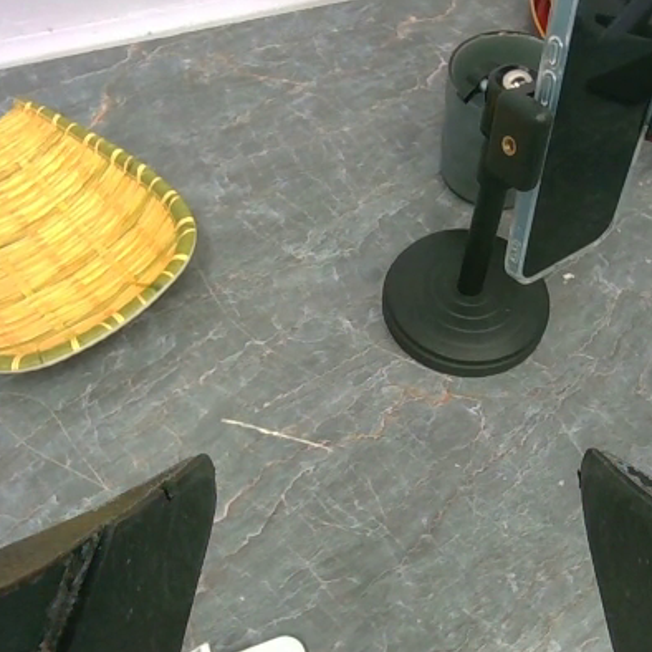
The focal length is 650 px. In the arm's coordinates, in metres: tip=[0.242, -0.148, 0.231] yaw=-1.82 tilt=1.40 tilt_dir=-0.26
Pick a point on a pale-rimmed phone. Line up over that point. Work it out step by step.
Pale-rimmed phone: at (594, 124)
Spot straight below the gripper: (376, 633)
Offset right in the image ~ 0.084 m
Offset up in the image ~ 0.175 m
Image right, in the arm's axes = (cos(yaw), sin(yaw)) = (cos(-1.82), sin(-1.82)) = (-0.247, -0.969)
Image up, in the arm's axes = (-sin(yaw), cos(yaw)) = (0.969, -0.247)
Move = offset right * image right + offset up * image up = 0.084 * (-0.247, -0.969) + 0.175 * (0.969, -0.247) = (0.149, -0.125) m
Goal = tip + move = (0.242, -0.148) + (0.149, -0.125) = (0.391, -0.273) m
Length of the move = sqrt(0.149**2 + (-0.125)**2) = 0.194 m
Already lined up (within 0.02 m)? 0.194 >= 0.02, so no
